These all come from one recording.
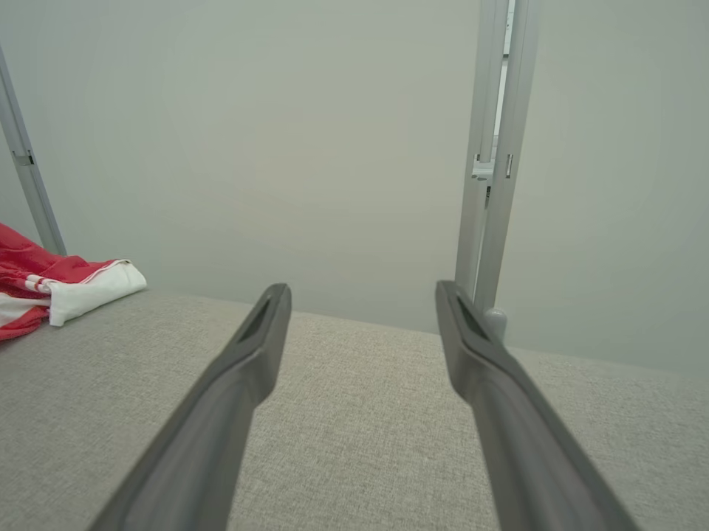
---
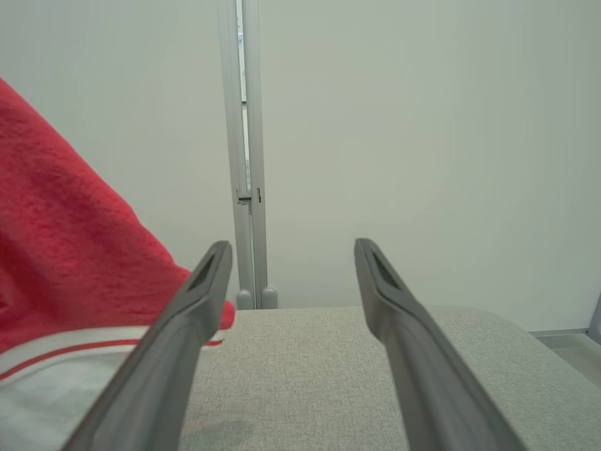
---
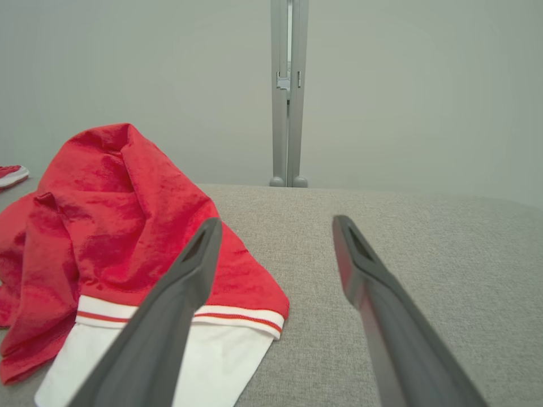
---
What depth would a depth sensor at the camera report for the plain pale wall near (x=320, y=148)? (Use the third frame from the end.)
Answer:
24.3 inches.
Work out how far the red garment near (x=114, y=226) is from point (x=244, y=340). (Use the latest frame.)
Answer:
5.6 inches.
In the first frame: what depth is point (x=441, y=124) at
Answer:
21.6 inches.
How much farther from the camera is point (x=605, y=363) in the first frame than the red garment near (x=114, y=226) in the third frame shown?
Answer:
4.0 inches.
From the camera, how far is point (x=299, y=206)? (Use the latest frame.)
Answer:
15.2 inches.
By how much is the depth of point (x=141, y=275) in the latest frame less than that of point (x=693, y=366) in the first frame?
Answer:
13.6 inches.
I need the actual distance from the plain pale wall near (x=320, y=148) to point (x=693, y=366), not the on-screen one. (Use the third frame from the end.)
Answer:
27.9 inches.
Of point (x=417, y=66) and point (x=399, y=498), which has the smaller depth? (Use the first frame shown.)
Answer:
Point (x=399, y=498).
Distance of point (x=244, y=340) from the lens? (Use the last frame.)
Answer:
7.9 inches.
